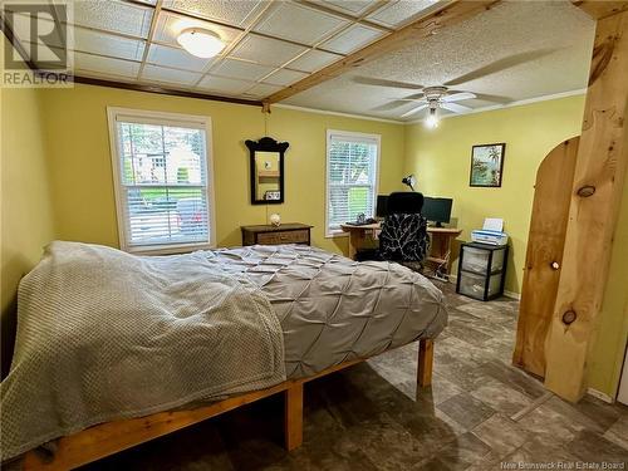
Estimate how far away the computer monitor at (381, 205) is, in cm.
484.4
